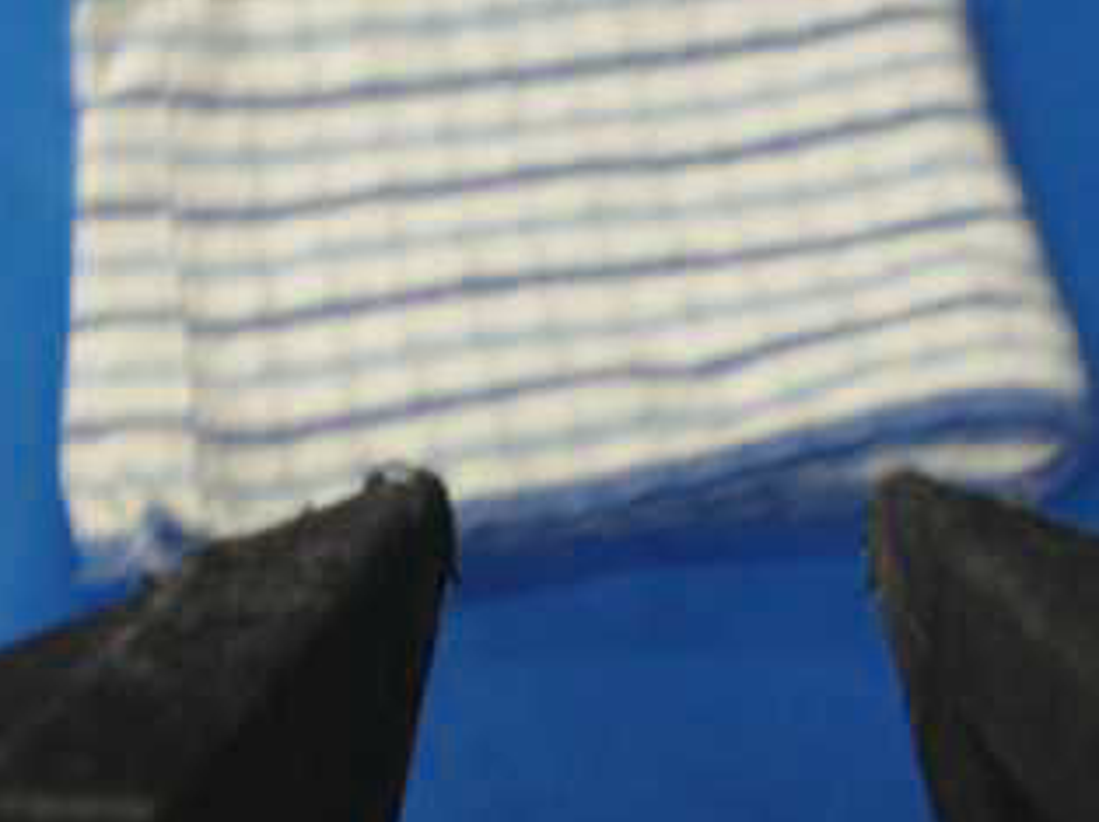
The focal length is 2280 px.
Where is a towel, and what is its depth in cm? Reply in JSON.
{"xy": [558, 250], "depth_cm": 42.9}
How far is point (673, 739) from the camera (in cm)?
37.7
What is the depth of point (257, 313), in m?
0.420
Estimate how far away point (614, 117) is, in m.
0.450
